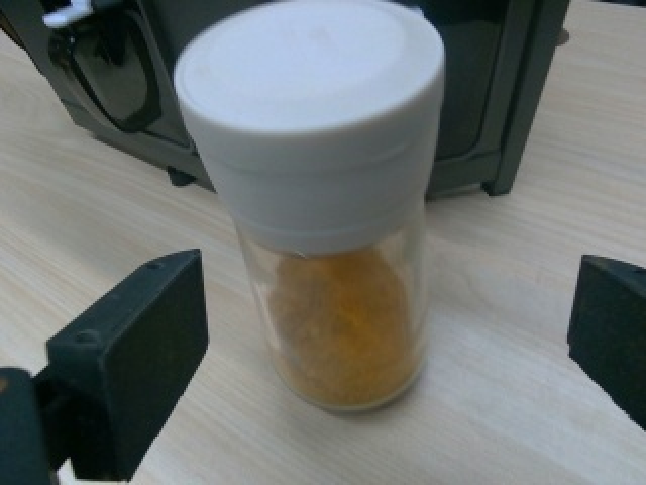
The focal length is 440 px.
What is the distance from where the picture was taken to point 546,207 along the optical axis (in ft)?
0.73

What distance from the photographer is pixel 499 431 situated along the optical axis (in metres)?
0.16

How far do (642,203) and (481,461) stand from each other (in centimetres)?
15.9

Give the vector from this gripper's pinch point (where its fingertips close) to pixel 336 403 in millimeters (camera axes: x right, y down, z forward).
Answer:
(-10, 52, 48)

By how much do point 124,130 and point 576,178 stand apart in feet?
0.79

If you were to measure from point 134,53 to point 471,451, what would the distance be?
0.22 meters

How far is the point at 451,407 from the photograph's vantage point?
6.51 inches

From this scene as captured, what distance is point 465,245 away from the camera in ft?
0.70

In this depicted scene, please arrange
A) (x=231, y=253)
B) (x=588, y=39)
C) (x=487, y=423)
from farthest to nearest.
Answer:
(x=588, y=39) > (x=231, y=253) > (x=487, y=423)

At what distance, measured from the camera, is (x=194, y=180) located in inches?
10.54

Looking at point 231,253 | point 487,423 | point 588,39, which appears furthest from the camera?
point 588,39

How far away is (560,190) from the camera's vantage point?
0.23 meters

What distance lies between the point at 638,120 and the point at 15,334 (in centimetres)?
36.0

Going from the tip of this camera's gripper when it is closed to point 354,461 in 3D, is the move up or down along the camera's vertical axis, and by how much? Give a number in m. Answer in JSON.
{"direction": "down", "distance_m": 0.072}

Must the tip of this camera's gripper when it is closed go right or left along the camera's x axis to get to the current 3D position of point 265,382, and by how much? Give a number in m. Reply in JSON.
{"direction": "left", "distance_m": 0.038}

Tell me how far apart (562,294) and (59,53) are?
24.4 cm

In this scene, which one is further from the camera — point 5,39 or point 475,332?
point 5,39

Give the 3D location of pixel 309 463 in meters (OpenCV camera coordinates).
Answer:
(-0.004, 0.079, 0.157)

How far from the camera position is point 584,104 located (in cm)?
27.6

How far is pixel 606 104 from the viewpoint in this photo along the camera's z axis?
0.895ft

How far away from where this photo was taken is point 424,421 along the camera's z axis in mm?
163

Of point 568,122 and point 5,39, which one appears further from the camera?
point 5,39

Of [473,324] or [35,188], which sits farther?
[35,188]

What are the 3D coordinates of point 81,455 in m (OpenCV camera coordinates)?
(-0.036, 0.032, 0.067)

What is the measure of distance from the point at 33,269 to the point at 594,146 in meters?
0.32

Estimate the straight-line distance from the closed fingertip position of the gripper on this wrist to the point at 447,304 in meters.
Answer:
0.10

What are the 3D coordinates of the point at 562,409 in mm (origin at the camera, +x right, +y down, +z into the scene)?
(90, 63, 160)
